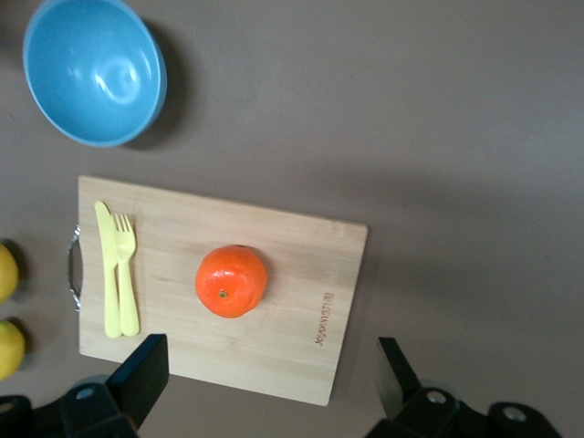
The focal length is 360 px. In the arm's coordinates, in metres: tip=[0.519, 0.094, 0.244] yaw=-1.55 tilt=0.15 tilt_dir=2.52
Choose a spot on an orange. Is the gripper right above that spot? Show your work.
Orange: at (232, 276)
Going straight down, the gripper lands at: (305, 234)
Gap right in the picture ≈ -0.070 m
Gap up in the picture ≈ -0.030 m
Picture right, in the arm's axes = (cos(yaw), sin(yaw)) = (cos(-1.55), sin(-1.55)) = (0.021, -1.000)
Picture up, in the arm's axes = (-sin(yaw), cos(yaw)) = (1.000, 0.021)
Move = gap right · picture right + gap up · picture up = -0.070 · (0.021, -1.000) + (-0.030) · (1.000, 0.021) = (-0.031, 0.069) m
New position = tip + move = (0.519, 0.094) + (-0.031, 0.069) = (0.488, 0.163) m
Length of the move = √((-0.031)² + 0.069²) = 0.076 m
Lined up (within 0.02 m)? 0.076 ≥ 0.02, so no
